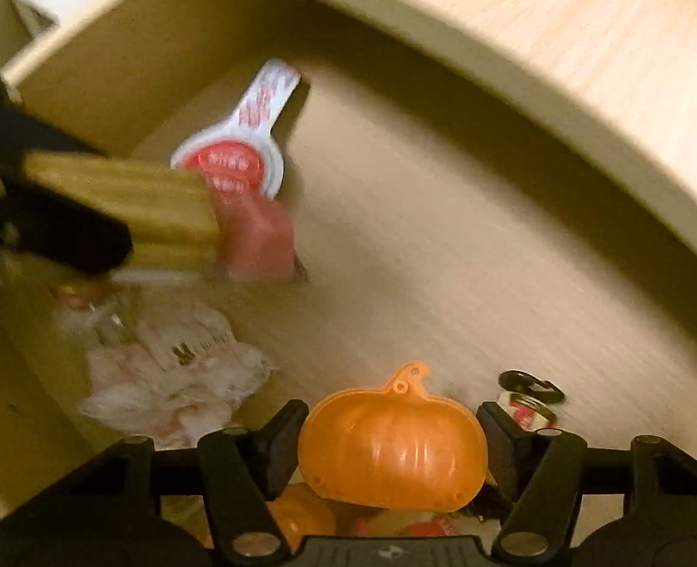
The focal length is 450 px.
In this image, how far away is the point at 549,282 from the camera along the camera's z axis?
8.08 inches

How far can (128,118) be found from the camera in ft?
0.76

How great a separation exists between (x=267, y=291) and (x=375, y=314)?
5.1 cm

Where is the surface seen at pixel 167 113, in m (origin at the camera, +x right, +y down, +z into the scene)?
(-0.111, -0.102, 0.247)

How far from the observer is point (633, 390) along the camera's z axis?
0.611 ft

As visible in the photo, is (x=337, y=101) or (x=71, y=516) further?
(x=337, y=101)

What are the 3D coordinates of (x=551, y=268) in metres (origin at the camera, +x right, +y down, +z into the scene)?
(0.099, -0.008, 0.207)

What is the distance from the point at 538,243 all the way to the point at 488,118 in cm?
7.9

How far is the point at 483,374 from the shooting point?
19.3 centimetres

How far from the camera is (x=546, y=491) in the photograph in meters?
0.07

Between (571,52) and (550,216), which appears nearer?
(571,52)

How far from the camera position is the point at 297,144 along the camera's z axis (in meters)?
0.23

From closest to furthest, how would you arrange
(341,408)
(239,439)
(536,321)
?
1. (239,439)
2. (341,408)
3. (536,321)

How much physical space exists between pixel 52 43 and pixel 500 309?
25.1 cm

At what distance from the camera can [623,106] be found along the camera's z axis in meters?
0.10

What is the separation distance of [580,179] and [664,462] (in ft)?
0.63

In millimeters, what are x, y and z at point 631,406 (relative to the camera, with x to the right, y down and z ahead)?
(136, 60, 184)

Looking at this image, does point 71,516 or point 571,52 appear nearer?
point 71,516

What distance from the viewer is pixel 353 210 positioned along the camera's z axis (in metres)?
0.22

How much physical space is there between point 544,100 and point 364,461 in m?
0.11

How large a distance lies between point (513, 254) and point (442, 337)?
0.06 m

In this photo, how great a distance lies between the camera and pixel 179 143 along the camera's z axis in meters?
0.24

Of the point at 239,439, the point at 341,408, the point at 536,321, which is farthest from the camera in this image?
the point at 536,321
